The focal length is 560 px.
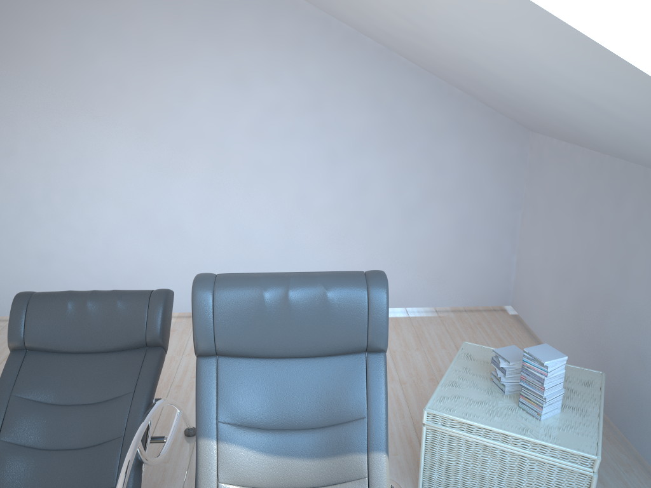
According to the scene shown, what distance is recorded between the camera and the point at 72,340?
266cm

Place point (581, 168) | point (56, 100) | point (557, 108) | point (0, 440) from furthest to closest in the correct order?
point (56, 100) > point (581, 168) > point (557, 108) > point (0, 440)

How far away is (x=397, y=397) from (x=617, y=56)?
8.60 ft

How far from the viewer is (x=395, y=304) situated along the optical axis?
15.5ft

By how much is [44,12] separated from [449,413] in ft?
12.1

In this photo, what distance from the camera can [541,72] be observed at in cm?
202

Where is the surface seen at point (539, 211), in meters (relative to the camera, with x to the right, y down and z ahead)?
(1.59, -0.24, 4.19)

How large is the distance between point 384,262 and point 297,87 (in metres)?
1.54

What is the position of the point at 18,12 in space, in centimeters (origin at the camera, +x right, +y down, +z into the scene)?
(-211, -159, 388)

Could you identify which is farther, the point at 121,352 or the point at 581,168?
the point at 581,168

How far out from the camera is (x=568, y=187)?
374 cm

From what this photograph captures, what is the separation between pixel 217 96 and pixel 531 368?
113 inches

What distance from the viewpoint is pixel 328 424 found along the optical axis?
2041 millimetres

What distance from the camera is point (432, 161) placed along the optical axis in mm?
4353

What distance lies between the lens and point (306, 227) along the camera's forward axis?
4.47m

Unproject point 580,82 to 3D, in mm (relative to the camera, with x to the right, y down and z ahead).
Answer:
(838, -530, 1856)

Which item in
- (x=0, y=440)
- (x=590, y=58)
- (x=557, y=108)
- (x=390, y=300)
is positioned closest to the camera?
(x=590, y=58)

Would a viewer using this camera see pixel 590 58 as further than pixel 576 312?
No

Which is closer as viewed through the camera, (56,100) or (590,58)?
(590,58)

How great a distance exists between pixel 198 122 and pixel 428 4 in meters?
2.59

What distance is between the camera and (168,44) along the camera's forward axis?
3.99 m

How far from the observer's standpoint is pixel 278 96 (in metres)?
4.14

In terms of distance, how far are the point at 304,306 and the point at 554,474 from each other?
132 centimetres
